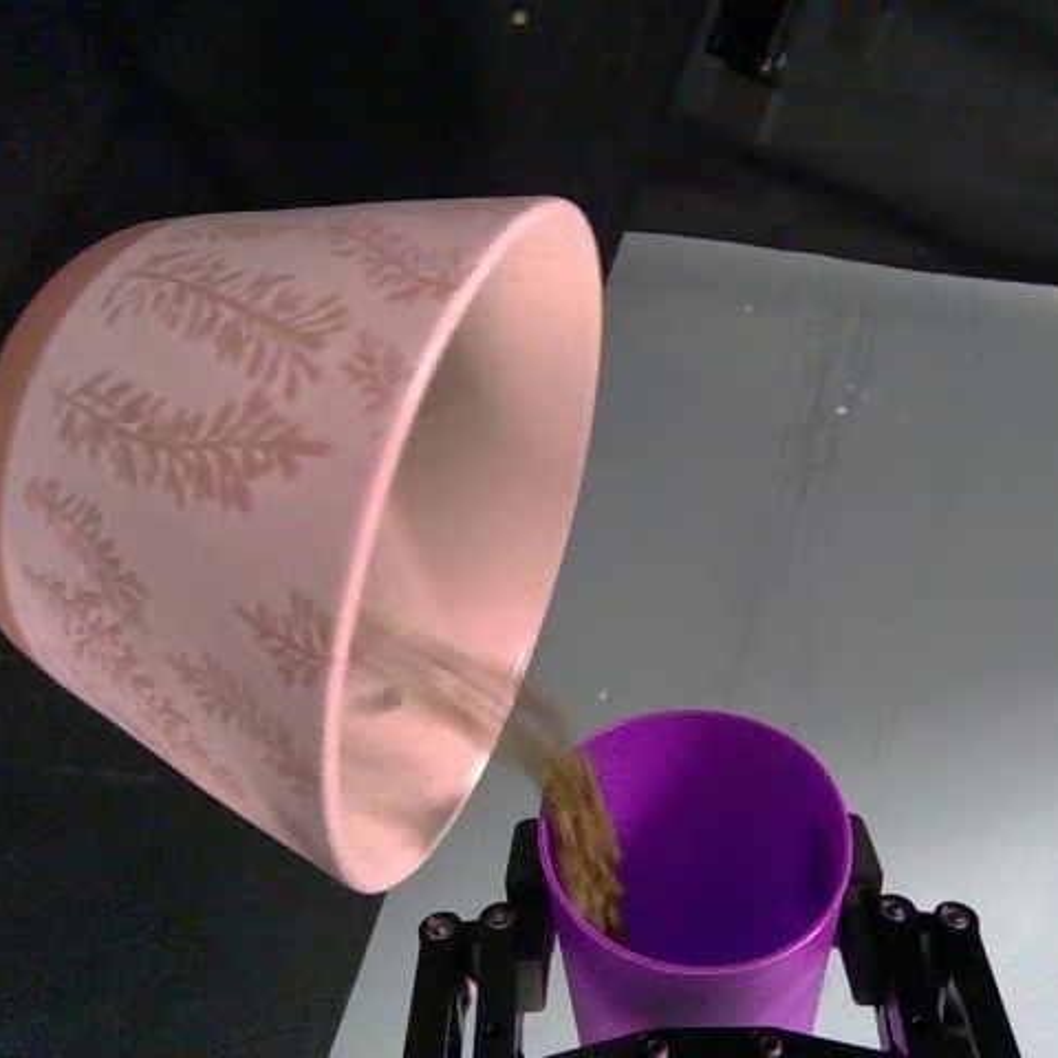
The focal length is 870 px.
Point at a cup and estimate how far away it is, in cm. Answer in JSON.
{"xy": [265, 430], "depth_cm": 11.7}
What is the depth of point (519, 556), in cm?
23.2
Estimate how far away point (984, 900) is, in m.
0.683
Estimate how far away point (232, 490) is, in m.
0.117
